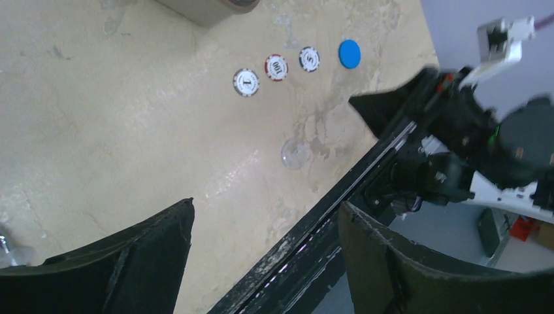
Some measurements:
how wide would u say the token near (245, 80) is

The token near (245, 80): about 3.8 centimetres.

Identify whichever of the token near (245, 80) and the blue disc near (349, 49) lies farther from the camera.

It's the blue disc.

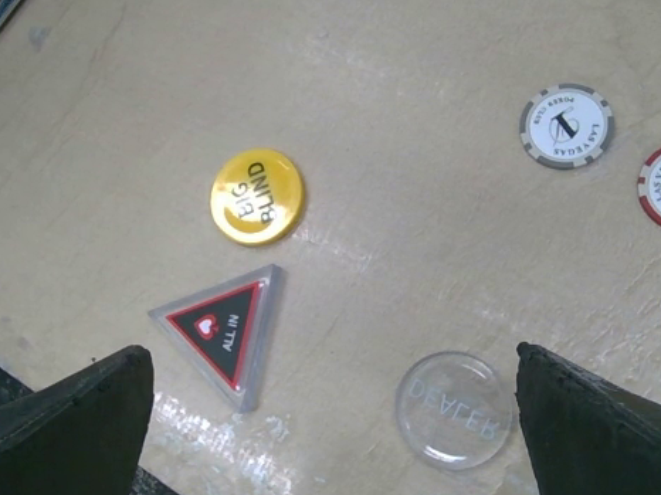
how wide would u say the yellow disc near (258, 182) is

The yellow disc near (258, 182): about 4.9 centimetres.

